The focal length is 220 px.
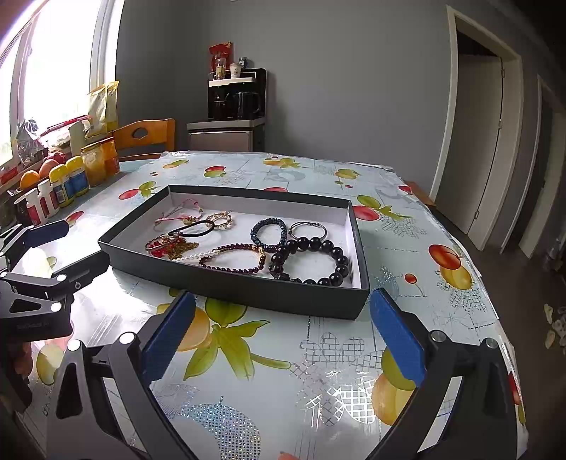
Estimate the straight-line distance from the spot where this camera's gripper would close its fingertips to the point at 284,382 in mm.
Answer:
72

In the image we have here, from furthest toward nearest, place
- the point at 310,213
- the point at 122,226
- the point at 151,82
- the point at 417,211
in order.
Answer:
the point at 151,82, the point at 417,211, the point at 310,213, the point at 122,226

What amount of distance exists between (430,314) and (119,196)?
588mm

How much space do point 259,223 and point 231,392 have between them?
0.214 m

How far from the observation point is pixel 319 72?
108.9 centimetres

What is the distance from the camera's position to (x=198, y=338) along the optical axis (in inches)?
6.18

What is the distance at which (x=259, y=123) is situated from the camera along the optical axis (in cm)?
118.6

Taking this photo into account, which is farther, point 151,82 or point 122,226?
point 151,82

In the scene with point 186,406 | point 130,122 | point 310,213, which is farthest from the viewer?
point 130,122

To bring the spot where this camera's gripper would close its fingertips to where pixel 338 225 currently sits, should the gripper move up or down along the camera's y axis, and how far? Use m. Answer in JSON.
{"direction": "up", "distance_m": 0.046}

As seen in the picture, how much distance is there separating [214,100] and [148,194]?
1.108 metres

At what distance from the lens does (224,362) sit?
0.463 feet

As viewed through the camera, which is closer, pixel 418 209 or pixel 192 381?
pixel 192 381

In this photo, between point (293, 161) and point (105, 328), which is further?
point (293, 161)

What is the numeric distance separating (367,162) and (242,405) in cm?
151.7

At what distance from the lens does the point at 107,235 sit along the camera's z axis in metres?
0.205

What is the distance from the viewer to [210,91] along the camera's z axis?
1.158 metres

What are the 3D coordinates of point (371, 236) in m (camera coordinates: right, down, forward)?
(0.130, 0.006, 0.293)

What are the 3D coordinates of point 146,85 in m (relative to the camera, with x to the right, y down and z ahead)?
(-0.826, -0.909, 0.927)

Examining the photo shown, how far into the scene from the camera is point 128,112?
85.2cm

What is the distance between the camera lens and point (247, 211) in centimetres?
32.5

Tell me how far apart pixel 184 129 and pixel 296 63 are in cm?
92.3

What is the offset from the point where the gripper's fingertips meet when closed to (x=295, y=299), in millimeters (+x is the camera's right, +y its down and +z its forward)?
(11, 18, 42)

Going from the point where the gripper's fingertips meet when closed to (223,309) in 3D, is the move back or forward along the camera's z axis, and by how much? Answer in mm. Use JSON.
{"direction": "forward", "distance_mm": 56}

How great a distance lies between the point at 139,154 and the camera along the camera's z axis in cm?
77.5

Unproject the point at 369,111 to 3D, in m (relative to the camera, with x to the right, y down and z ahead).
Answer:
(0.577, -0.779, 1.171)

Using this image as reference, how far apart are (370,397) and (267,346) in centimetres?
9.1
